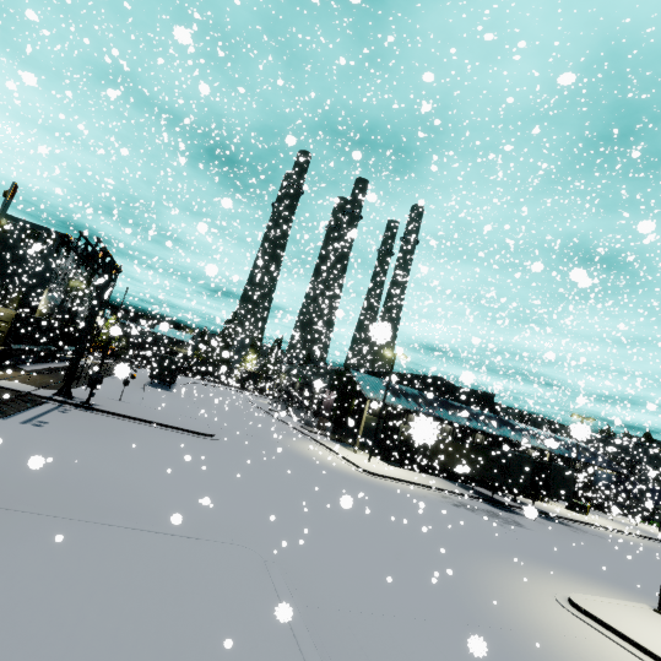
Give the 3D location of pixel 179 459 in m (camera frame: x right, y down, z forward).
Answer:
(-7.23, 6.22, 18.40)

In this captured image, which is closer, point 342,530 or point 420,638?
point 420,638

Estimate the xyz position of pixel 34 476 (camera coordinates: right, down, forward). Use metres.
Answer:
(-9.12, 4.55, 11.66)

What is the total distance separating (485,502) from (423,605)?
79.9ft

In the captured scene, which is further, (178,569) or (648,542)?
(648,542)

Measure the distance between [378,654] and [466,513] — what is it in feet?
66.0

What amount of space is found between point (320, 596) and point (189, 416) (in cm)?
2311

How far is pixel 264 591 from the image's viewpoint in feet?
28.8

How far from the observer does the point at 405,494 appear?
2614cm

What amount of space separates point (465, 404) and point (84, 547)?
47294mm

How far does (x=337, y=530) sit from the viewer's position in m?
15.2

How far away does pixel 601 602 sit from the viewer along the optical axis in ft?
50.2

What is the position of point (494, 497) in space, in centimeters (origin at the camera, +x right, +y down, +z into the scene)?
(1441, 1488, 3567)

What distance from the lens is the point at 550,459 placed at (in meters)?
62.4

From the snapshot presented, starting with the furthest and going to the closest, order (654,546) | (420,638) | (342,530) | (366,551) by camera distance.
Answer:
1. (654,546)
2. (342,530)
3. (366,551)
4. (420,638)

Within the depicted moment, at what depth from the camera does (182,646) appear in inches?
250

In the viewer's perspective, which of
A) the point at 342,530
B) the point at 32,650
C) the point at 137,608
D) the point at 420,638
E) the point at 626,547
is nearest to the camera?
the point at 32,650

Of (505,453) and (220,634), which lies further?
(505,453)

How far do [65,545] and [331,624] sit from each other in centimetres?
604

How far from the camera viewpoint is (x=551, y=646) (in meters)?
11.1

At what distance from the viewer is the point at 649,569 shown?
25.5 meters

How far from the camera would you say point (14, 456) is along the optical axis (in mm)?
12644

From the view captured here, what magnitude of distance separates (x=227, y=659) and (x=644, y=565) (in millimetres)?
30848
